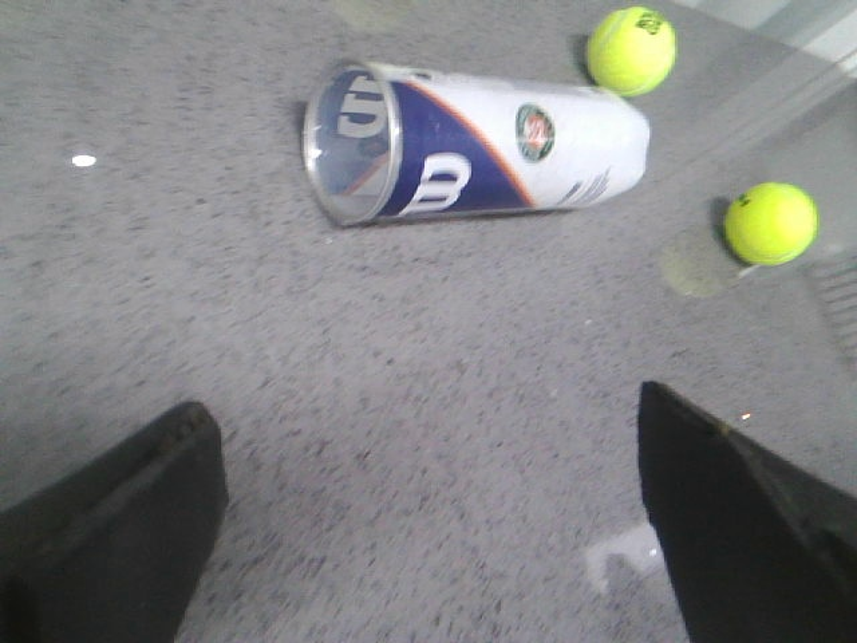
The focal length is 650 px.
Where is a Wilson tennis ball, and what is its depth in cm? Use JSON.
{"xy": [632, 46], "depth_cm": 50.0}
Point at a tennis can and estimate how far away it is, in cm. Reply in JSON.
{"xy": [403, 141], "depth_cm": 28.0}
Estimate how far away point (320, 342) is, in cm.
30.0
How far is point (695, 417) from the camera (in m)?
0.10
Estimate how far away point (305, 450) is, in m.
0.27
